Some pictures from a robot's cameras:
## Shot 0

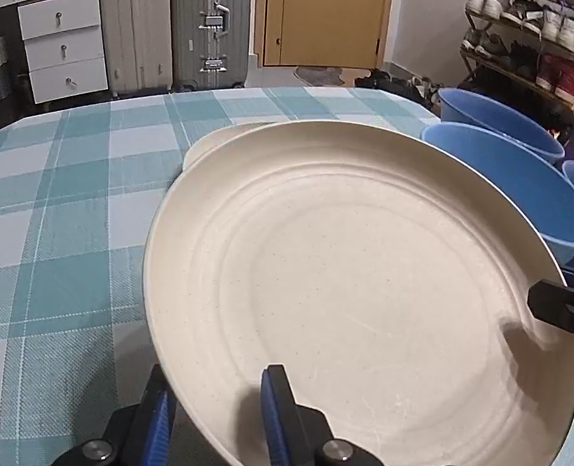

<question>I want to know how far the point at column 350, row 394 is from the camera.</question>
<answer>About 14.0 centimeters from the camera.</answer>
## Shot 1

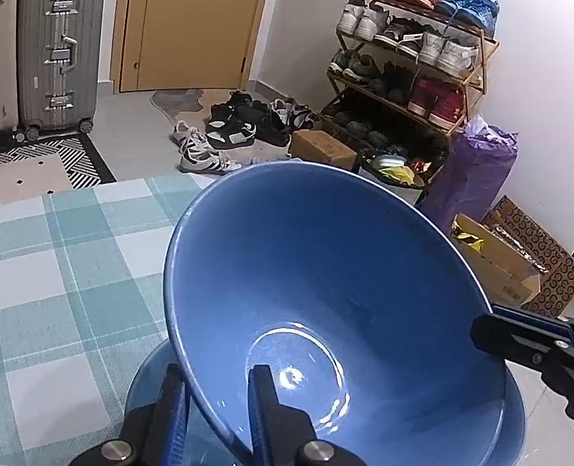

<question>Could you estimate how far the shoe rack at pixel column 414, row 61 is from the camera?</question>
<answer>Looks like 163.6 centimeters.</answer>
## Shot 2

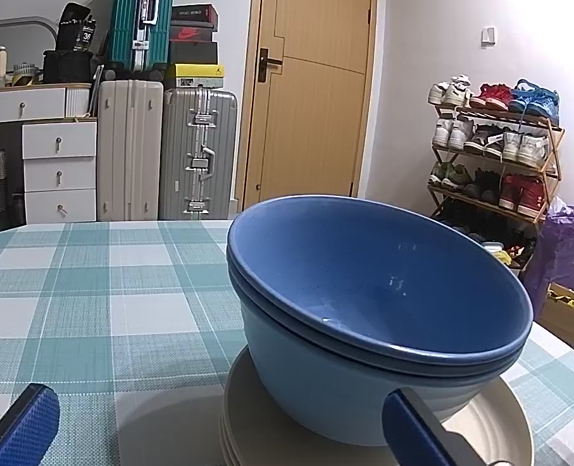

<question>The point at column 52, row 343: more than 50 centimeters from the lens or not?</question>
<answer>no</answer>
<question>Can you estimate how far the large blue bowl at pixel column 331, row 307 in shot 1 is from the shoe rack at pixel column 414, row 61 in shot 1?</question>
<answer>175.5 centimeters</answer>
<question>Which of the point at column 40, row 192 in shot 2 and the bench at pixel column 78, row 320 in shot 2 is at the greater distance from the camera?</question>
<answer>That's the point at column 40, row 192 in shot 2.</answer>
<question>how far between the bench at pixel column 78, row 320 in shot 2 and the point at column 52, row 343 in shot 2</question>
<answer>About 4.8 centimeters.</answer>
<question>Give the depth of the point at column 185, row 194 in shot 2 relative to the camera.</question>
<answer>Estimated at 207.4 centimeters.</answer>
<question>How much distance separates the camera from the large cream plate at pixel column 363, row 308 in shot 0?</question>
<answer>About 16.8 centimeters.</answer>
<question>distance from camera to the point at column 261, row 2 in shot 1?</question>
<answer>I'd estimate 268.6 centimeters.</answer>
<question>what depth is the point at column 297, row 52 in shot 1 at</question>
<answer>270.7 centimeters from the camera.</answer>
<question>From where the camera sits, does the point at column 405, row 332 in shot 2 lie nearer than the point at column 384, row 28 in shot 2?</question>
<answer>yes</answer>
